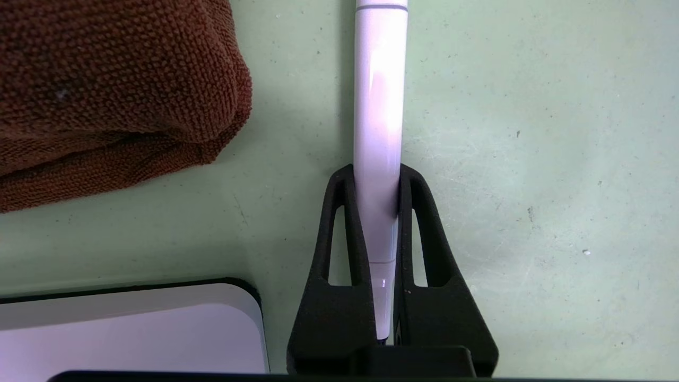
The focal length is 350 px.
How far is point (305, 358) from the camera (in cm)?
6.3
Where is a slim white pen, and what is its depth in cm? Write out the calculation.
Location: (377, 106)
Endpoints: (354, 168), (399, 170)
Apparent span = √((399 - 354)² + (170 - 168)²) = 45 px
Actual span ≈ 1.3 cm
Depth = focal length · actual span / apparent span = 350 · 1.3 / 45 = 10.1 cm
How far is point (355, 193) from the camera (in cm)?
9.9
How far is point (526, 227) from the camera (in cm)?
12.5
